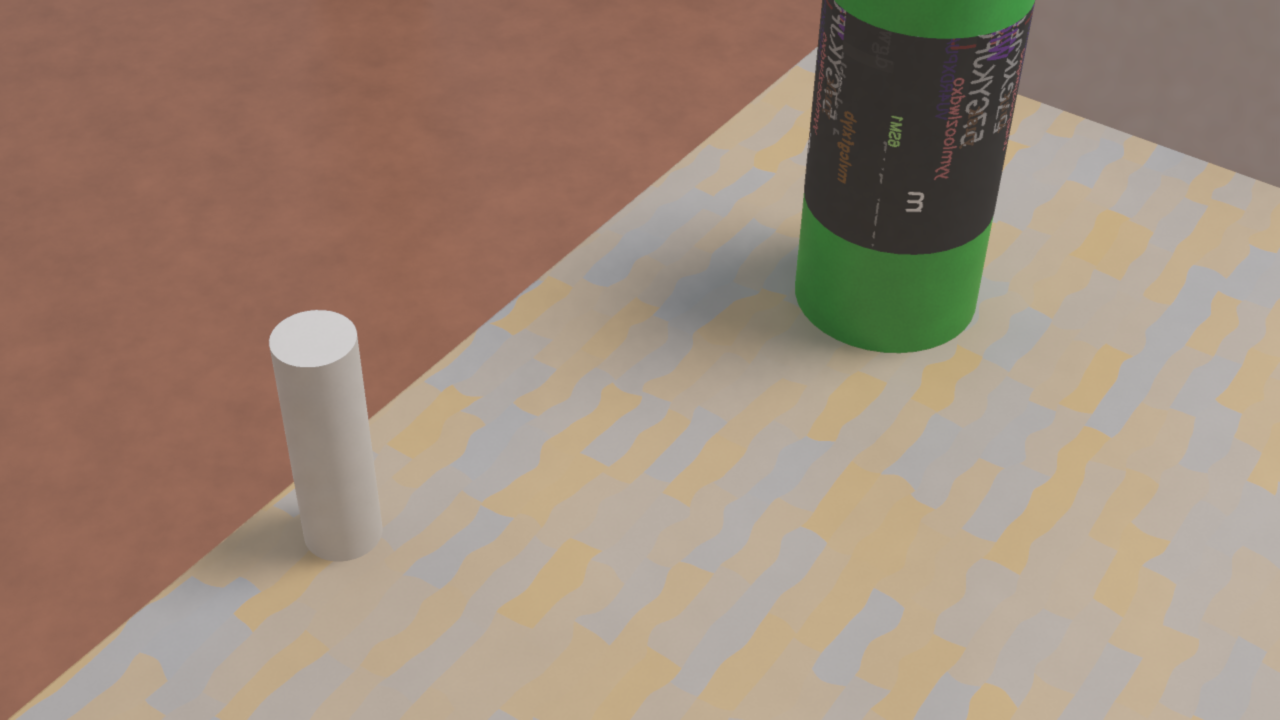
The distance separating the cylinder at 327,433 and point 353,407 is roughly 0.9 centimetres.
Point 736,249 lies at a distance from point 175,708 of about 24.5 centimetres.
For point 798,167 versus point 353,407, the deeper object is point 798,167.
Looking through the camera, point 315,14 is about 237.4 centimetres away.
The distance from the camera to the cylinder at 327,433 is 43.3 centimetres.
